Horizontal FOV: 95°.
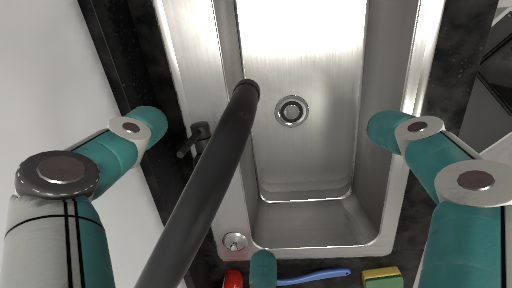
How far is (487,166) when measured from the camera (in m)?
0.063

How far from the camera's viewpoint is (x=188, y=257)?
4.99 inches

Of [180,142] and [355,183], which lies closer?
[180,142]

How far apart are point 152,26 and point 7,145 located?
0.907ft

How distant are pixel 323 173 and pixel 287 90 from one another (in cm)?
28.1

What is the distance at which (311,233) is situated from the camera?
65.5 cm

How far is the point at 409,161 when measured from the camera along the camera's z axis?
0.283 ft

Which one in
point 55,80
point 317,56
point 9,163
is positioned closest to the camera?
point 9,163

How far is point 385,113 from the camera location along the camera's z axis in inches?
4.26

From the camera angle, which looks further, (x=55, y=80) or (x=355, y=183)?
(x=355, y=183)

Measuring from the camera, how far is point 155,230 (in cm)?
45.0

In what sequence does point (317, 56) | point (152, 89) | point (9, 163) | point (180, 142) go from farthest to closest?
1. point (317, 56)
2. point (180, 142)
3. point (152, 89)
4. point (9, 163)

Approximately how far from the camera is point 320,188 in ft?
2.420

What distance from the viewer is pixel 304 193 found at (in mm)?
749

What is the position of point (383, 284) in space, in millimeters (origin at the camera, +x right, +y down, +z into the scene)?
(338, 372, 621)

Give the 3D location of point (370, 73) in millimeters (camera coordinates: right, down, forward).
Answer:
(264, -163, 541)

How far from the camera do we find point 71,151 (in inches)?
2.85

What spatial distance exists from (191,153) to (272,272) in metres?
0.389

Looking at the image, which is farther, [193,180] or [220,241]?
[220,241]

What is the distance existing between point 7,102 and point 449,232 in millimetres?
324

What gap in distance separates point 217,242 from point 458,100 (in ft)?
2.006

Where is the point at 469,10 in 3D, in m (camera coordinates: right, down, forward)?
(0.334, -0.209, 0.367)
